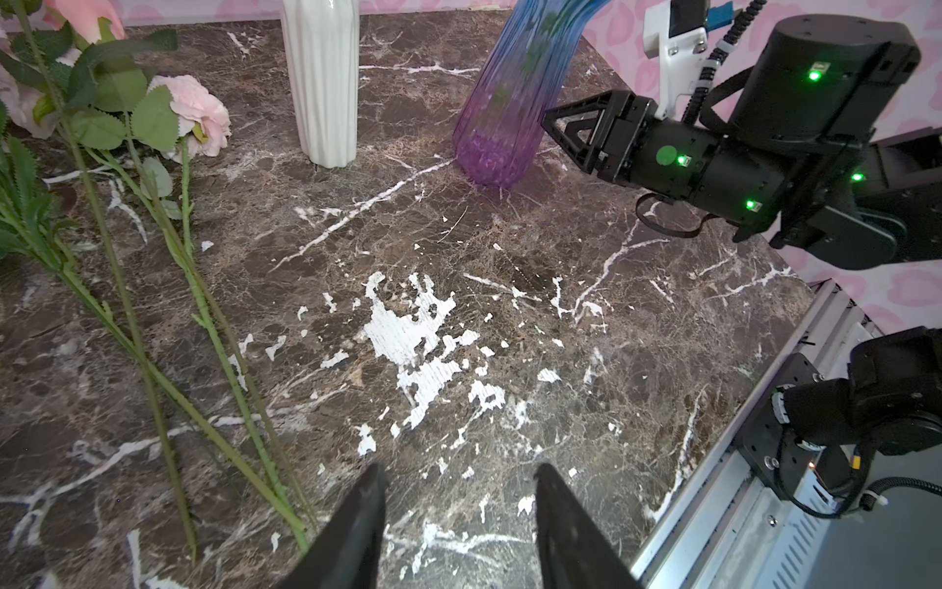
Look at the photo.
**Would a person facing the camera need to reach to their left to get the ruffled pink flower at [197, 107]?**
no

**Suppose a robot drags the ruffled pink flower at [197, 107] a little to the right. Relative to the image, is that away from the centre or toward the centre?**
toward the centre

